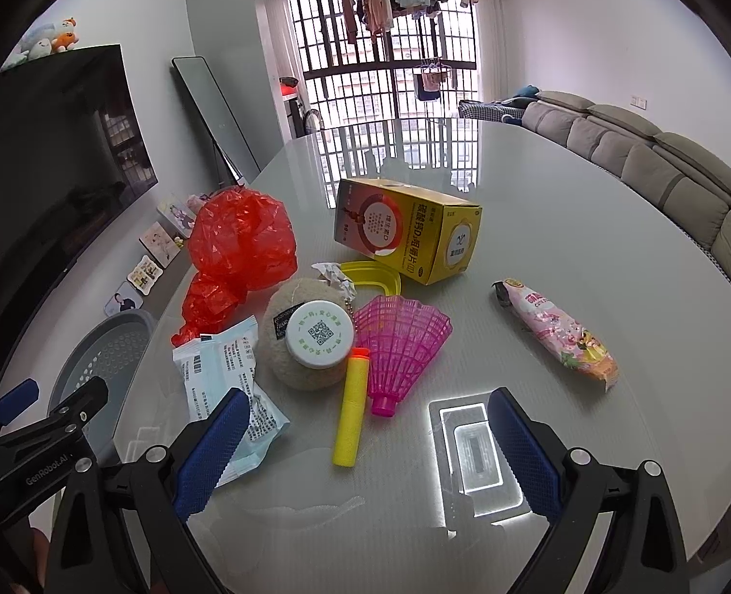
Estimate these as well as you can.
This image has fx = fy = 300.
Query: I'd like to know which is nearer the camera: point (594, 258) or point (181, 287). Return JSON.
Result: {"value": "point (594, 258)"}
Query: What distance is point (331, 357) from the camera at in cm? Return JSON.
Result: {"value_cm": 14.7}
Query: What distance separates point (181, 174) from point (331, 357) in cm? Return JSON.
Result: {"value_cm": 182.4}
Query: Work out whether point (563, 377) or point (181, 174) is the more distant one. Return JSON.
Result: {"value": "point (181, 174)"}
Query: Work out how far point (510, 186) is from the camera's viewpoint. In cm, please. Return JSON.
Result: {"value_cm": 41.3}
Query: How far away does point (456, 549) sit from the point where this was shot in cm? Return JSON.
Result: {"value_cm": 10.4}
Query: What distance separates point (594, 258) from point (510, 186) in cm? Return JSON.
Result: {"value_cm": 20.4}
